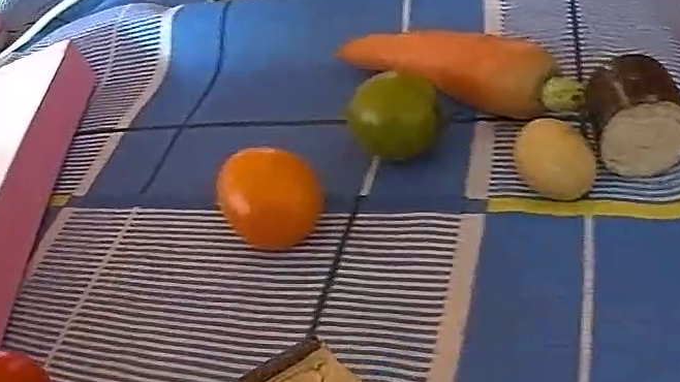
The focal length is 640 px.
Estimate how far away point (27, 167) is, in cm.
25.7
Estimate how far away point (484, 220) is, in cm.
20.3
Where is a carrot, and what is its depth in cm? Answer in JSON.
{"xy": [500, 74], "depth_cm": 21.7}
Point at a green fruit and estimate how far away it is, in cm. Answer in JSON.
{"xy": [391, 112], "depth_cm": 21.9}
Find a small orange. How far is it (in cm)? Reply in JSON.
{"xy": [271, 200], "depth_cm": 20.4}
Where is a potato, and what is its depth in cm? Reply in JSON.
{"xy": [552, 154], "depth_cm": 19.2}
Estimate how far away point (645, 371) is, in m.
0.151
